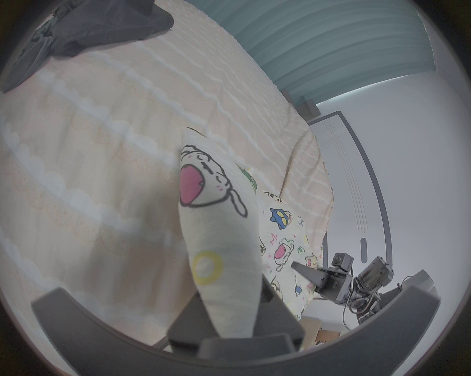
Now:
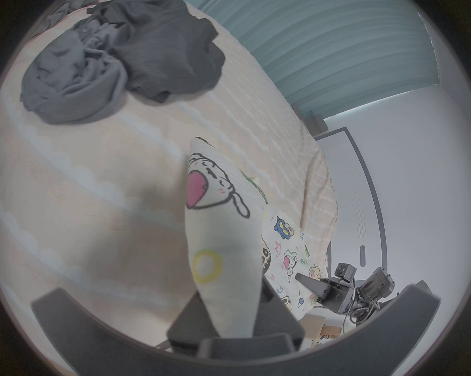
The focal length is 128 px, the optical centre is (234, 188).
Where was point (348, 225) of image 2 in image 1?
[346, 215]
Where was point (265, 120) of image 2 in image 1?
[224, 77]
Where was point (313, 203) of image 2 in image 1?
[301, 185]
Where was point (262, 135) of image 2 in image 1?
[211, 85]
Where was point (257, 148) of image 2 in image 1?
[193, 92]
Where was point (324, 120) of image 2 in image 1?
[317, 105]
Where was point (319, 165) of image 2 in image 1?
[308, 145]
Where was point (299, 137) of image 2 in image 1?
[284, 115]
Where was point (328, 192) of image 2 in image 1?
[321, 175]
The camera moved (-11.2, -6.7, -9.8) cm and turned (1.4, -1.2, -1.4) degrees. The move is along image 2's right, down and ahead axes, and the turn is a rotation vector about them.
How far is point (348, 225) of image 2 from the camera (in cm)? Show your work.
Same point in image 1: (346, 215)
Lens distortion: too large to triangulate
Depth by eye ~ 74.3 cm
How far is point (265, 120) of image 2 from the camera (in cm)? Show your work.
Same point in image 1: (224, 77)
Lens distortion: too large to triangulate
Depth by eye ~ 37.6 cm
